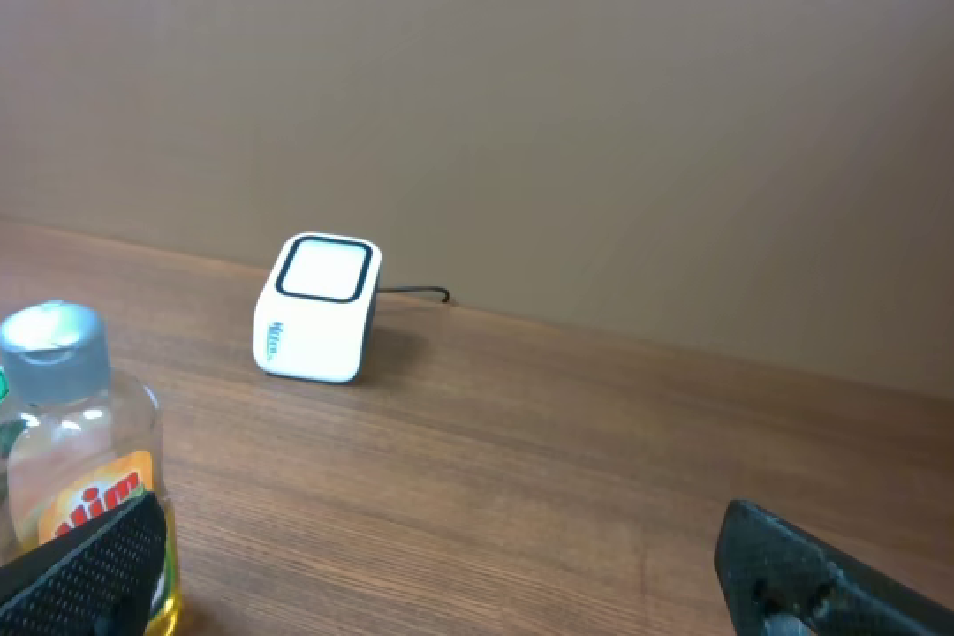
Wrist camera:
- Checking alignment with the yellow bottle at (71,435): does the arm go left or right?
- left
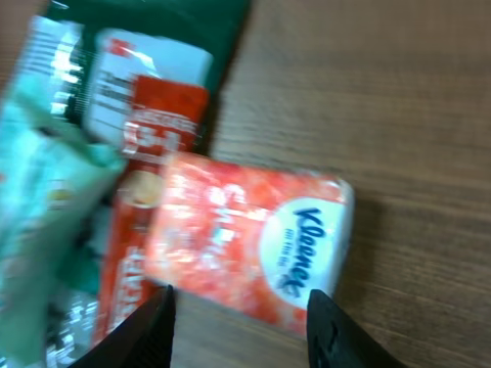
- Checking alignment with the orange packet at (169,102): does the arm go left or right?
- left
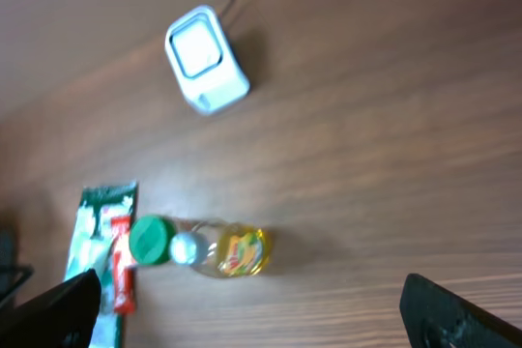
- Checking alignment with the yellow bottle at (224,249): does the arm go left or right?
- left
